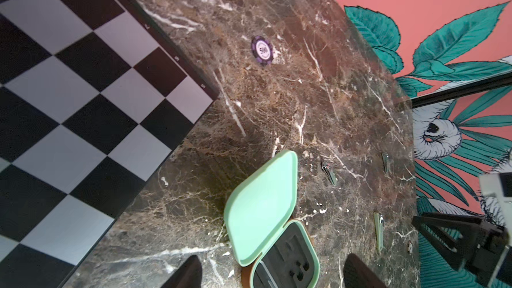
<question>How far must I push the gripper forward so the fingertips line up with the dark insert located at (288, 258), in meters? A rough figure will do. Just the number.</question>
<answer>0.12</answer>
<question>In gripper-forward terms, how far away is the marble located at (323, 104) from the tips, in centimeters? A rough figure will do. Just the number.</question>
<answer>32</answer>
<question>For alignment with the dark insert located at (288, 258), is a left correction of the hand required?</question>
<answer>no</answer>
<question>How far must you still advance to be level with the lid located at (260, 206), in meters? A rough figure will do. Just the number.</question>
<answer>0.09</answer>
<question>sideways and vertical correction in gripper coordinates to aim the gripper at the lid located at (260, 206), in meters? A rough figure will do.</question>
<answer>left 0.01, down 0.05</answer>
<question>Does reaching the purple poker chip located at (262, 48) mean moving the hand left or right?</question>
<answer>left</answer>
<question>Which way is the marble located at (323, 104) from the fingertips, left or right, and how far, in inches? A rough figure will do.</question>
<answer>right 4</answer>
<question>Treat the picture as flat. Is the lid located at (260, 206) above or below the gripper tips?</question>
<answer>above</answer>
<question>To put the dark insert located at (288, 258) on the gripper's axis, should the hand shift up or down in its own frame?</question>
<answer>down</answer>
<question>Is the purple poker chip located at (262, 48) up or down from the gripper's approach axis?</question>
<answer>up</answer>
